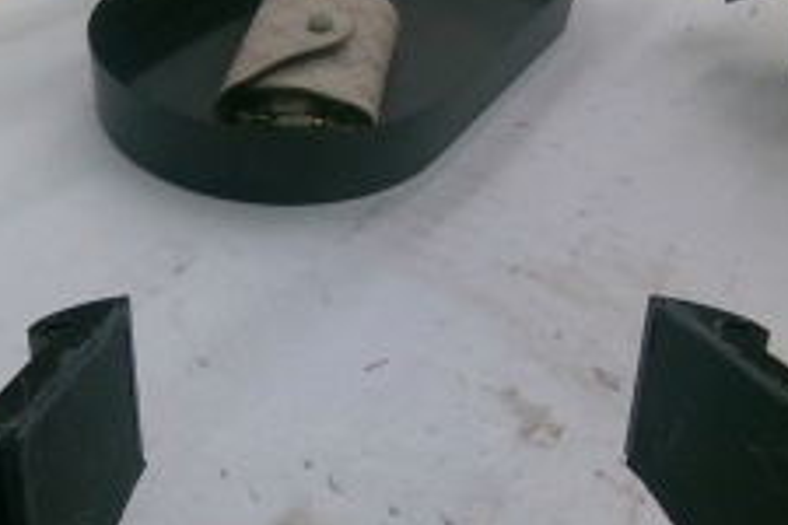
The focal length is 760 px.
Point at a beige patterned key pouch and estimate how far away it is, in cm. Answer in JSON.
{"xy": [306, 78], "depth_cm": 28.6}
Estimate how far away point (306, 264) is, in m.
0.26
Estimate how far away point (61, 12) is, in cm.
37.2
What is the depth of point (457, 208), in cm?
28.6
